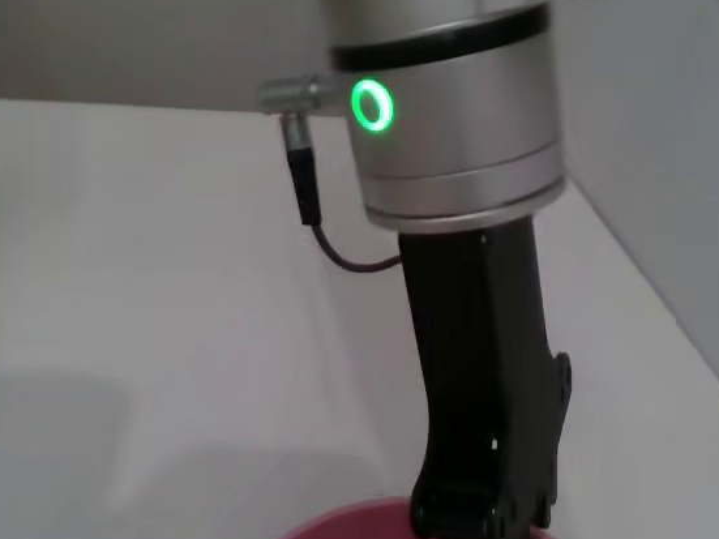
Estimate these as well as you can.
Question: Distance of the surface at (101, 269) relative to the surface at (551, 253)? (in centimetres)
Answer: 34.7 cm

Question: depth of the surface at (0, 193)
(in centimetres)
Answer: 54.5 cm

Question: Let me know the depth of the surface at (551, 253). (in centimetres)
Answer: 64.0 cm

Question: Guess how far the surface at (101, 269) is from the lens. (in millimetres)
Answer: 506 mm

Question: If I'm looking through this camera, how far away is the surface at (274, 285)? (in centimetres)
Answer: 52.4 cm

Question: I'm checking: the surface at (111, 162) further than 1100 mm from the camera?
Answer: no

